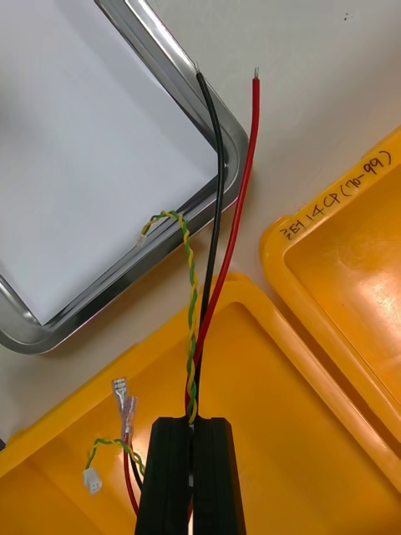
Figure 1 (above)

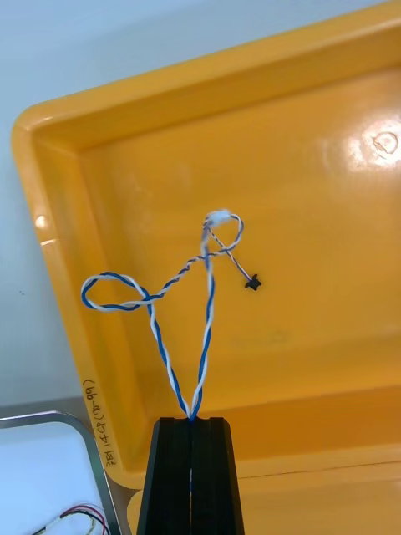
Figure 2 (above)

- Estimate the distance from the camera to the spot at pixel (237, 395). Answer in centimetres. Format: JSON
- {"result_cm": 31.8}
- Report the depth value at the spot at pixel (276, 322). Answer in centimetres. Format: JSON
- {"result_cm": 30.2}
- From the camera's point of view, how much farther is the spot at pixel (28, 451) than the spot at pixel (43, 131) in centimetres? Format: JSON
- {"result_cm": 11.8}
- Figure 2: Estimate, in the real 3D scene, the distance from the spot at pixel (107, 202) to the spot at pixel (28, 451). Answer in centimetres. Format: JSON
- {"result_cm": 28.0}
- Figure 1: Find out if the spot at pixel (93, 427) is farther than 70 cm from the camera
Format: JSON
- {"result": false}
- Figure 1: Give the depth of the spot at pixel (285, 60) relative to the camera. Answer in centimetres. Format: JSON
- {"result_cm": 24.7}
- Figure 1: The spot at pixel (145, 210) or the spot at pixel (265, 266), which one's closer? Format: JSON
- {"result": "spot at pixel (265, 266)"}
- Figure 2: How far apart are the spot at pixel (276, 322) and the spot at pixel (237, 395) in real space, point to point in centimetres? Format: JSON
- {"result_cm": 8.2}
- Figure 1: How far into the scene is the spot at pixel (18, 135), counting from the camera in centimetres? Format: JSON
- {"result_cm": 26.7}
